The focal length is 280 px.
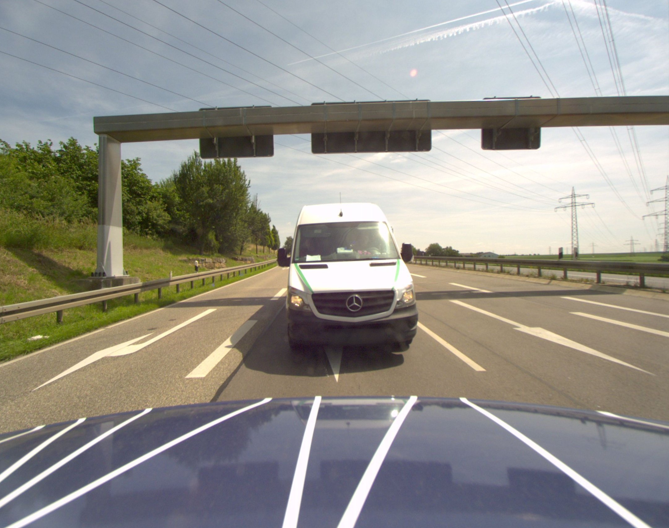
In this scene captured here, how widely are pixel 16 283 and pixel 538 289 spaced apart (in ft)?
56.4

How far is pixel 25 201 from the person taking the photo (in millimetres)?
10517

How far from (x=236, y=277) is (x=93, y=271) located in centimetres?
925

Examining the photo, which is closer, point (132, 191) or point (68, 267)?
point (68, 267)

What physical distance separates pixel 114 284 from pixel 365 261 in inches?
384

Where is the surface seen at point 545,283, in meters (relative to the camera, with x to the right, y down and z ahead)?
(8.39, 0.76, 11.83)

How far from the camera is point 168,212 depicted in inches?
828

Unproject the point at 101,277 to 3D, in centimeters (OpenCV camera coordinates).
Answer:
(-828, 47, 954)

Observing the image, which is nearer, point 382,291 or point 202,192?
point 382,291

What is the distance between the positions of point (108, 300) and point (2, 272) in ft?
12.2

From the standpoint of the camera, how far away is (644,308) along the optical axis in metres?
7.54

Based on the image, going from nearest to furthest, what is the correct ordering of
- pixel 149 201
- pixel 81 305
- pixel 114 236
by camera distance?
1. pixel 81 305
2. pixel 114 236
3. pixel 149 201

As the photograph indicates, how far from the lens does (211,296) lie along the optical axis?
37.4ft

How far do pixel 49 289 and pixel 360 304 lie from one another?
10.2 metres

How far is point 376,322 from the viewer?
3767mm

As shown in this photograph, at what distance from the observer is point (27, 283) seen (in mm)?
7817

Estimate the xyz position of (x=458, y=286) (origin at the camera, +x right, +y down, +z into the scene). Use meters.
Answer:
(5.26, 0.93, 12.52)

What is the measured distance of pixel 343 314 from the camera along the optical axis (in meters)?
3.56

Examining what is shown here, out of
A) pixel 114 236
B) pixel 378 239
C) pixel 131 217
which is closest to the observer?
pixel 378 239

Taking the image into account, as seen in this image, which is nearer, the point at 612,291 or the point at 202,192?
the point at 612,291

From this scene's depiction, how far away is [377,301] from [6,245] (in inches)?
486

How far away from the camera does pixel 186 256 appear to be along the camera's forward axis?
64.0 ft

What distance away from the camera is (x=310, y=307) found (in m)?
3.68
